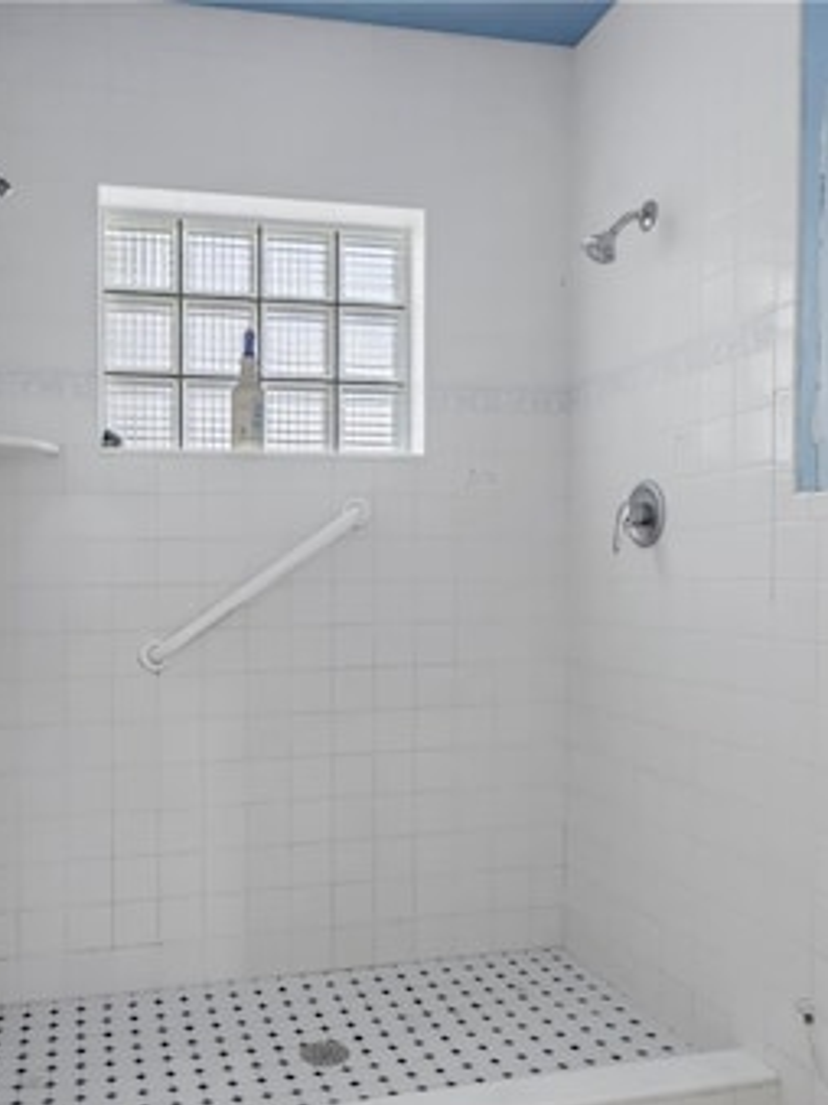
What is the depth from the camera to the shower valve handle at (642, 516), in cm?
276.0
